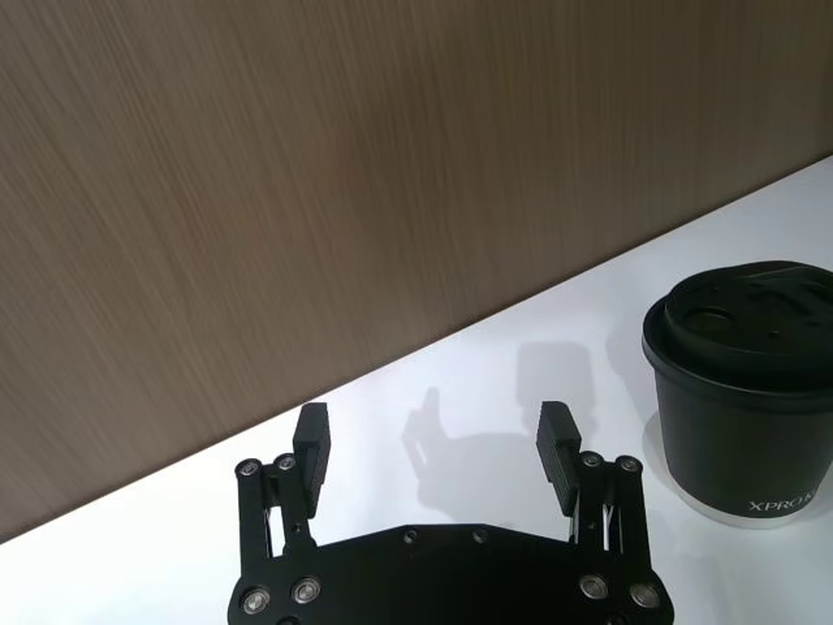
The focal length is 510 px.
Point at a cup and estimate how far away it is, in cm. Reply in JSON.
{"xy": [755, 392], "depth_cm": 18.4}
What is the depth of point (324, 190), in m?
0.346
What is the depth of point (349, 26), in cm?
31.5
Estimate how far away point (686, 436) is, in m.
0.224
